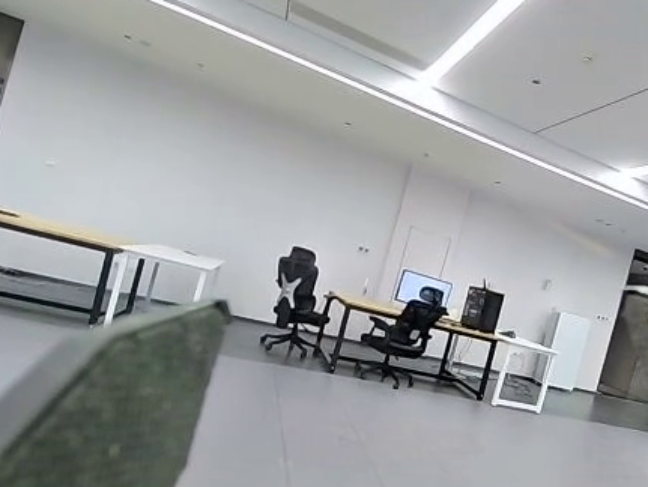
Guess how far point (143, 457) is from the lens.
About 6.8 cm
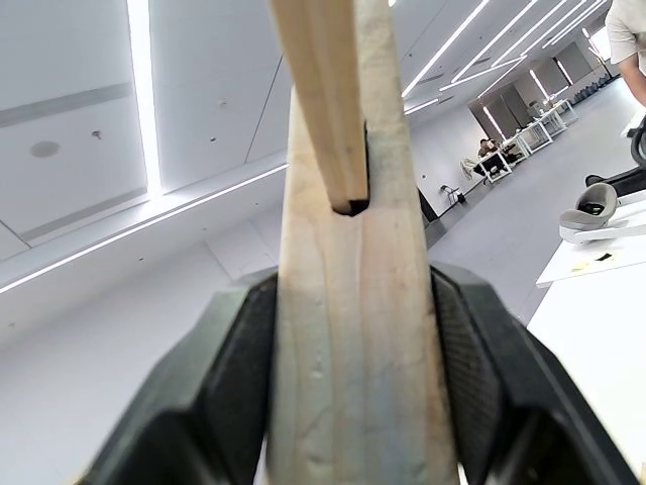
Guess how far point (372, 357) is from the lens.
About 7.2 cm
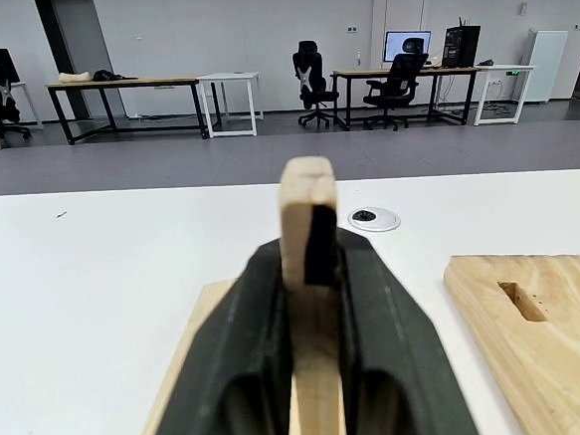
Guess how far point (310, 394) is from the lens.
About 8.1 cm
